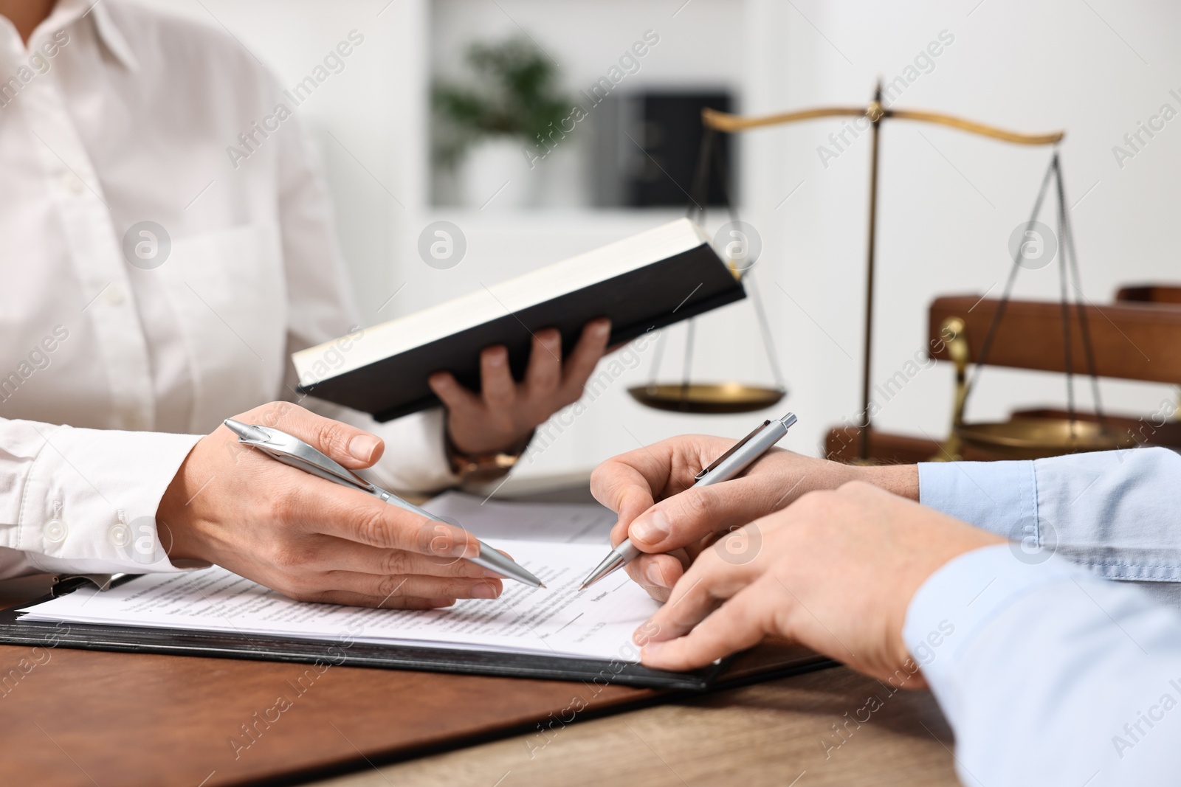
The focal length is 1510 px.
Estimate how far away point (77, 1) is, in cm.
86.4
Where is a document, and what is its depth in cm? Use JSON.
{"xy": [446, 627], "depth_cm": 57.9}
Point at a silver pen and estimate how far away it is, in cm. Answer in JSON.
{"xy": [352, 479], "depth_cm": 60.0}
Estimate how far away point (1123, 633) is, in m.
0.474
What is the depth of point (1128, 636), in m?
0.475
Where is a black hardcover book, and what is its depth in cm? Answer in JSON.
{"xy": [522, 312], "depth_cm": 70.9}
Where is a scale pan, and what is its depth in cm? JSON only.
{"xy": [1041, 437], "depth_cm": 87.5}
